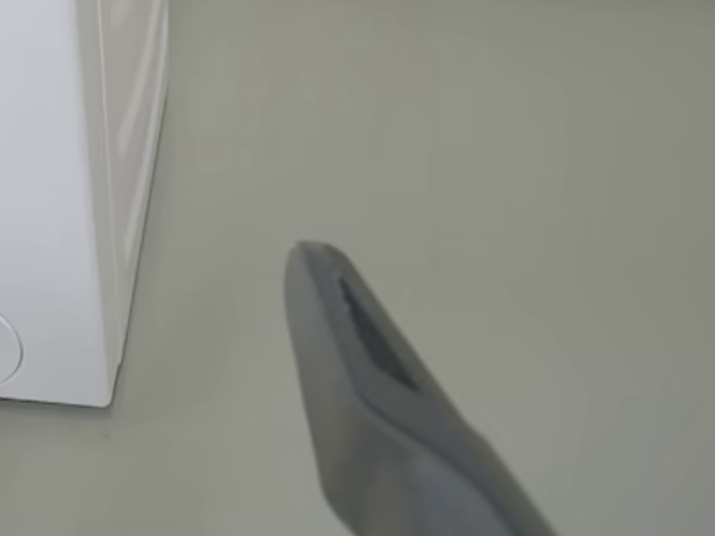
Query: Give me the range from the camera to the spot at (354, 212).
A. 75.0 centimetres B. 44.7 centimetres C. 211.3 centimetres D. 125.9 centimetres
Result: A. 75.0 centimetres
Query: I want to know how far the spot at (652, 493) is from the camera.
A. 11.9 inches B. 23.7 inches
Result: B. 23.7 inches
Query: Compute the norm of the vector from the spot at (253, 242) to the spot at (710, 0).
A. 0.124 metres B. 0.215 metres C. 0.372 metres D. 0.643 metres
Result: D. 0.643 metres
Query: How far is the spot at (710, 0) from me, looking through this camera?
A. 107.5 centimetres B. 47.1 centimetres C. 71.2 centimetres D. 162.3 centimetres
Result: A. 107.5 centimetres
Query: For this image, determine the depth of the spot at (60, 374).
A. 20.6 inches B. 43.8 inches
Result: A. 20.6 inches
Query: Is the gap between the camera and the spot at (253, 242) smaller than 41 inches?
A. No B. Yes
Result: B. Yes
